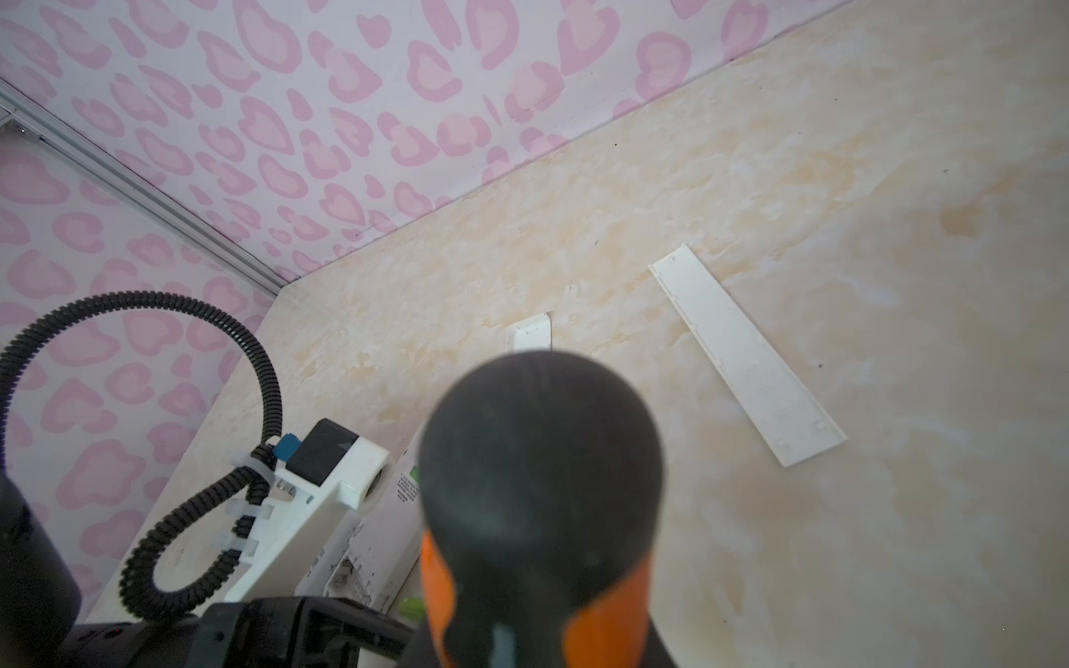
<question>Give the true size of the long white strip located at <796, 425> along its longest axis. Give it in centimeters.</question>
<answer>14.8 cm</answer>
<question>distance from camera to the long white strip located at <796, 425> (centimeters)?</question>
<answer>18.1 cm</answer>
